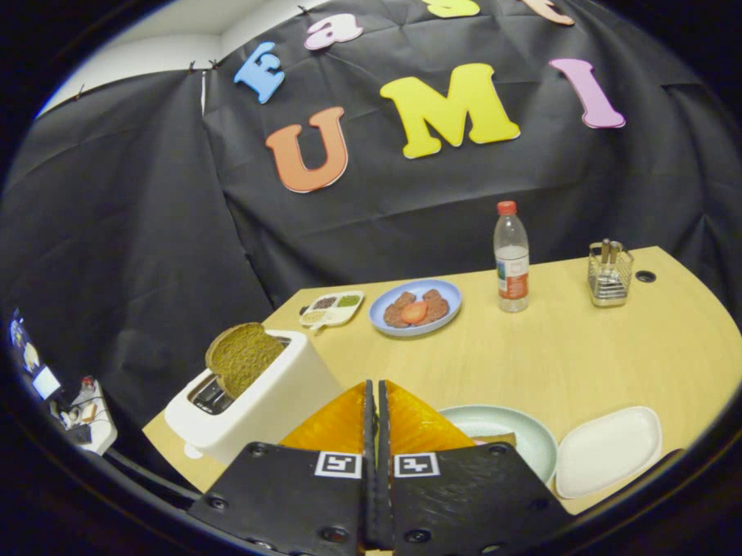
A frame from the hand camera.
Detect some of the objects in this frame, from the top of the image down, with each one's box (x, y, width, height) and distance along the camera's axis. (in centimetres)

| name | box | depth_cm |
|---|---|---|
| yellow letter | [380, 63, 140, 96] | 58.6 |
| orange letter | [265, 106, 84, 87] | 85.6 |
| plastic bottle | [493, 201, 35, 111] | 42.9 |
| blue plate | [369, 279, 93, 58] | 60.6 |
| brown food piece | [415, 296, 35, 30] | 54.0 |
| bread slice | [205, 323, 79, 76] | 23.6 |
| white toaster | [164, 330, 178, 134] | 24.7 |
| light green plate | [439, 405, 118, 81] | 23.0 |

